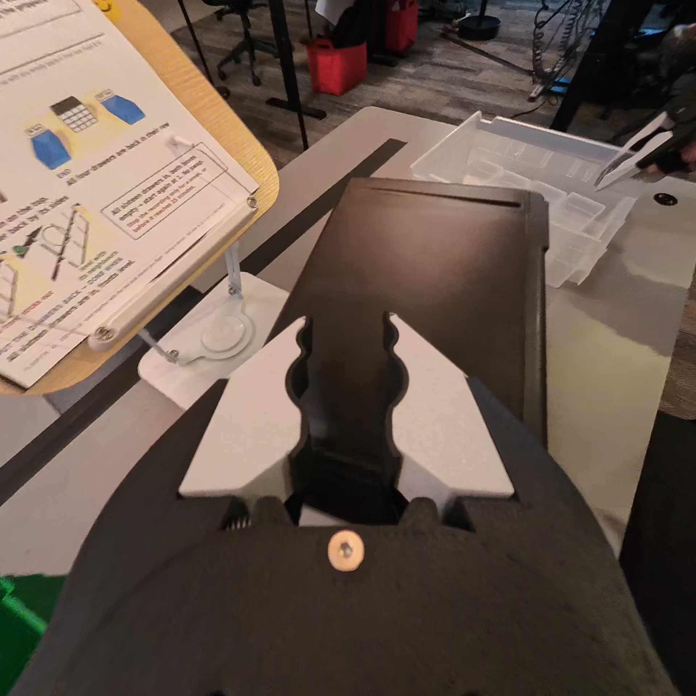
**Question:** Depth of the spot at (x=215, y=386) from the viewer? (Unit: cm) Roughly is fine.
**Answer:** 9 cm

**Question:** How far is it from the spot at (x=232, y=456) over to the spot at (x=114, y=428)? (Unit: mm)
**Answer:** 431 mm

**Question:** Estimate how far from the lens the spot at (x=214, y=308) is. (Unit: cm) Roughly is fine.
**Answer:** 46 cm

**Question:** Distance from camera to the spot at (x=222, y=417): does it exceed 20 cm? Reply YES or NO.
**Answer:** NO

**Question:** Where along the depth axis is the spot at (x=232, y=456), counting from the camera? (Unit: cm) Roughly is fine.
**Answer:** 7 cm

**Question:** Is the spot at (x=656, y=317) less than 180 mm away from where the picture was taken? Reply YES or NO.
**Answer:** NO

